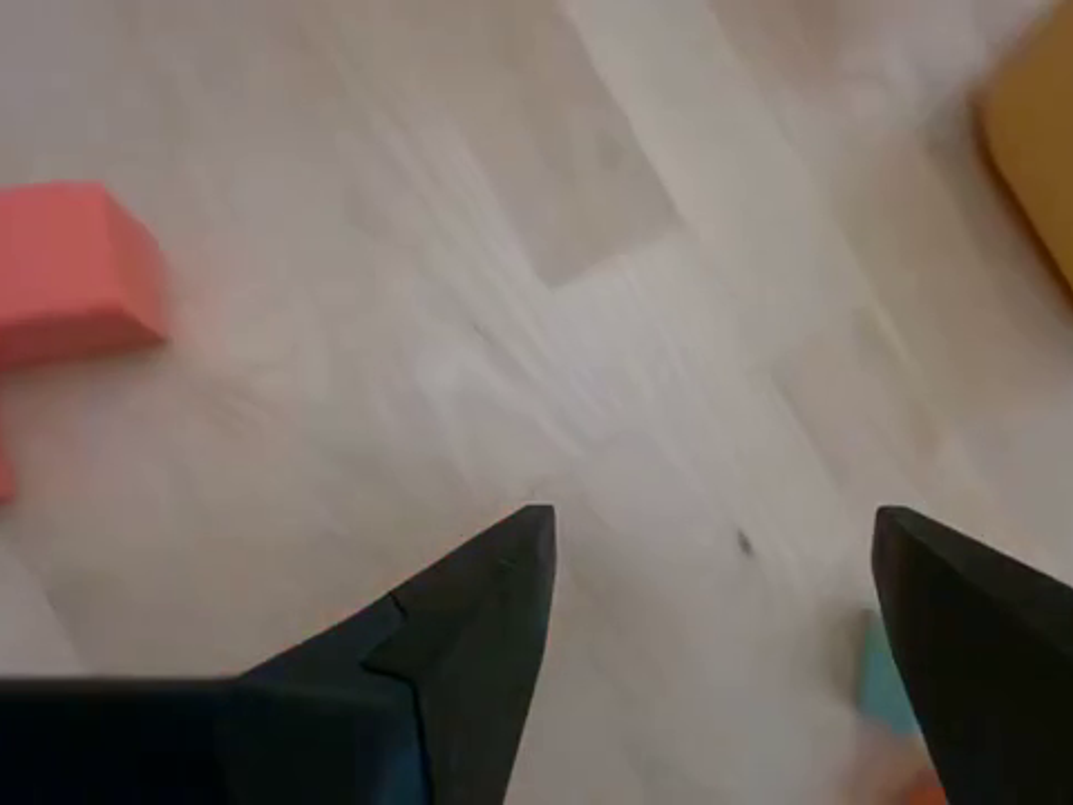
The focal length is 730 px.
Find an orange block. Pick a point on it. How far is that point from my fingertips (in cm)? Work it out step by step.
Where the fingertips would meet: at (716, 531), depth ≈ 10.9 cm
Orange block: at (43, 258), depth ≈ 14.7 cm
Forward = object depth - fingertip depth = 14.7 - 10.9 = 3.8 cm
Right of the fingertips ≈ -13.4 cm
Down from the fingertips ≈ -4.9 cm
Straight-line distance = √(forward² + right² + down²) = √(3.8² + (-13.4)² + (-4.9)²) = 14.8 cm
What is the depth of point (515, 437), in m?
0.198
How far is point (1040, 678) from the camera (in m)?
0.067
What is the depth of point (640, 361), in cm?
21.0
